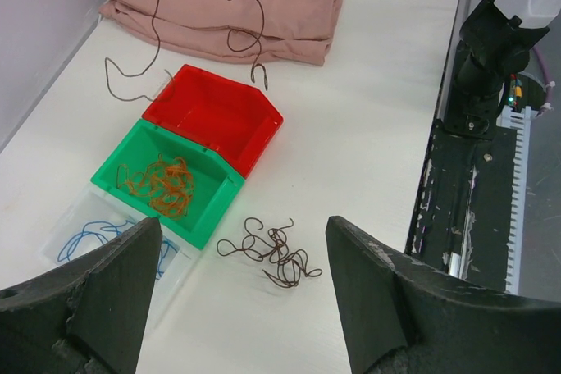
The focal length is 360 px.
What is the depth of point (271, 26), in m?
0.67
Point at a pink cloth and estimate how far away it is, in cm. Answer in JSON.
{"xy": [197, 17], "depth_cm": 70.9}
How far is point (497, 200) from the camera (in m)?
0.48
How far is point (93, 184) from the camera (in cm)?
49.5
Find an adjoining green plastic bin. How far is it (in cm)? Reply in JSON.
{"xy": [148, 142], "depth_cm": 55.8}
